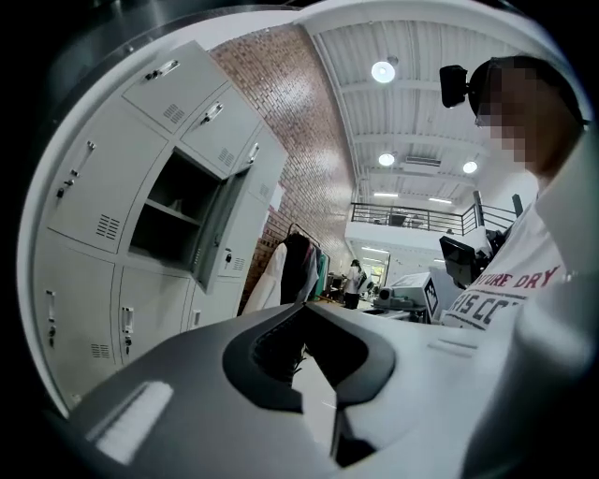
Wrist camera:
Which one is farther, camera-wise: the point at column 327, row 136 or the point at column 254, row 294? Use a full sentence.
Checking the point at column 327, row 136 against the point at column 254, row 294, the farther from the camera turns out to be the point at column 327, row 136.
Guess how far the point at column 402, row 224 is from the lens. Give it in feet. Use a full sentence.
From the viewpoint of this photo, the point at column 402, row 224 is 15.4 ft away.
Which has the larger distance to the camera, the point at column 235, row 269 or the point at column 406, row 143? Use a full sentence.
Checking the point at column 235, row 269 against the point at column 406, row 143, the farther from the camera turns out to be the point at column 406, row 143.
How much distance separates the camera from the point at column 367, row 115 in feet? Use a full sentence.
The point at column 367, row 115 has a depth from the camera of 11.0 ft.
What's the camera's distance to the point at column 421, row 269 in feet? Use a full sentence.
From the viewpoint of this photo, the point at column 421, row 269 is 10.9 ft away.
Can you measure the point at column 254, row 294 to the point at column 235, row 269 in feet? Use a full sentence.
The point at column 254, row 294 and the point at column 235, row 269 sit about 1.9 ft from each other.
